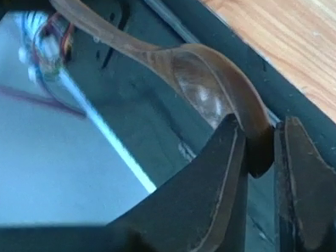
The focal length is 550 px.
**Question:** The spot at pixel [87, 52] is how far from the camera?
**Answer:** 0.519 m

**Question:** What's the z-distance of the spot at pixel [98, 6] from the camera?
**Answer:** 0.492 m

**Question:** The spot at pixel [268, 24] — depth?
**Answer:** 0.364 m

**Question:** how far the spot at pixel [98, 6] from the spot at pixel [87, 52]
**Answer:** 0.048 m

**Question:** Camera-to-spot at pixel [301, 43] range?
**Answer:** 0.347 m

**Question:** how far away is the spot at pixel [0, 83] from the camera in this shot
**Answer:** 0.662 m

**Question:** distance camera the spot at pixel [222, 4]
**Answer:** 0.393 m

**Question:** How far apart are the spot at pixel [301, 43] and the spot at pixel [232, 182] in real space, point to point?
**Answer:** 0.269 m

